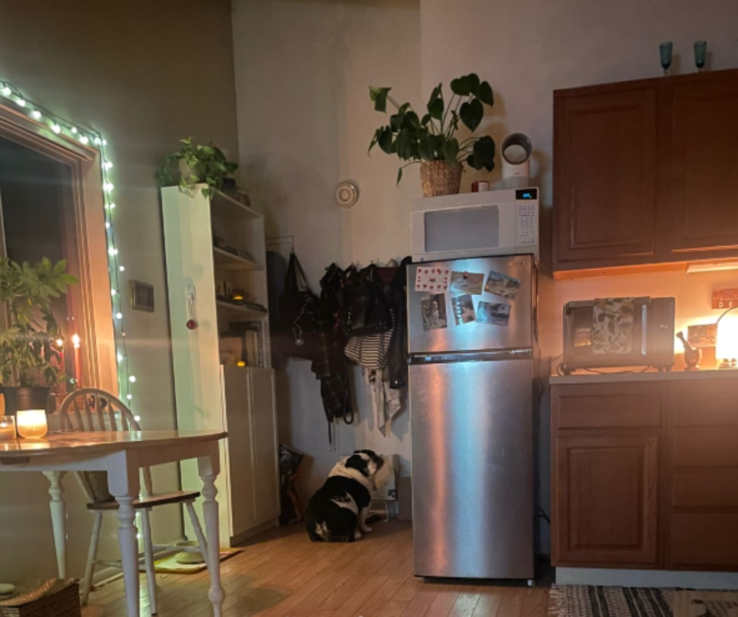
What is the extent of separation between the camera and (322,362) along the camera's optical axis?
3699 mm

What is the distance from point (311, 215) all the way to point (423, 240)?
1522mm

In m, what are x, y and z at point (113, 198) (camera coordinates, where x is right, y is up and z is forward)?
(-1.25, 0.54, 2.77)

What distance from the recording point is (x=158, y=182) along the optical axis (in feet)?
10.2

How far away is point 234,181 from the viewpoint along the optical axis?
3387 mm

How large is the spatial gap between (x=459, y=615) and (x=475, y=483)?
0.51 m

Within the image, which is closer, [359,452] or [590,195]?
[590,195]

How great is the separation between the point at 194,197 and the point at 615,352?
2.25 meters

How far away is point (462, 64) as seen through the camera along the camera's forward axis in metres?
2.93

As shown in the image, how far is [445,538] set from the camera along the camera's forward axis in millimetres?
2422

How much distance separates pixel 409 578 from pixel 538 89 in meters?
2.41

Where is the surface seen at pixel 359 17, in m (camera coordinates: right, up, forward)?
(-0.07, 2.00, 3.89)

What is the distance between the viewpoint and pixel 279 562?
277 centimetres

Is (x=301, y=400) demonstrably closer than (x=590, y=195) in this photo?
No

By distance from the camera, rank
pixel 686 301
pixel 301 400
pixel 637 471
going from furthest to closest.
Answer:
pixel 301 400, pixel 686 301, pixel 637 471

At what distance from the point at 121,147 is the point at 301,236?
141 centimetres

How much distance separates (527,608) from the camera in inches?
84.0

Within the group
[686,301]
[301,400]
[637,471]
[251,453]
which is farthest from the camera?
[301,400]

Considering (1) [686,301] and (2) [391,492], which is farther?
(2) [391,492]

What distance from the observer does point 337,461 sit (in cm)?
385

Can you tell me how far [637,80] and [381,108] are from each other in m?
1.14

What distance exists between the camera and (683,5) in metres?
2.65

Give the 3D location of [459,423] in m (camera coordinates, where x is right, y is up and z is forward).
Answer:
(0.39, -0.49, 2.42)
